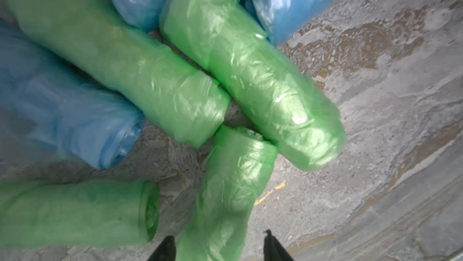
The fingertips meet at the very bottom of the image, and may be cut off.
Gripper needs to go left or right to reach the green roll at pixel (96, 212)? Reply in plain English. Measured against the claw, the green roll at pixel (96, 212) lies left.
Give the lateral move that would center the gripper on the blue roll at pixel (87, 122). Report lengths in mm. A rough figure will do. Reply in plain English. I need to move sideways to line up with the blue roll at pixel (87, 122), and the move is 66 mm to the left.
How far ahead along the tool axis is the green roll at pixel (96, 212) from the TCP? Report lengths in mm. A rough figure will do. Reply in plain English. The along-axis distance from the fingertips to the green roll at pixel (96, 212) works out to 11 mm.
